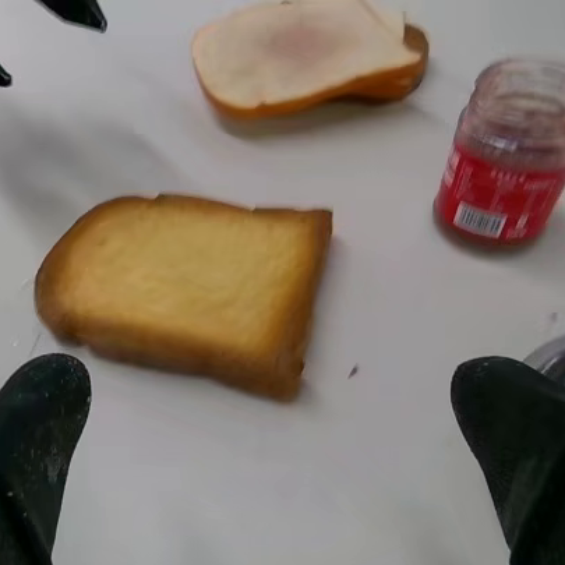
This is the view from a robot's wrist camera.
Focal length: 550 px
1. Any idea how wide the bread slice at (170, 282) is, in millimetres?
143 millimetres
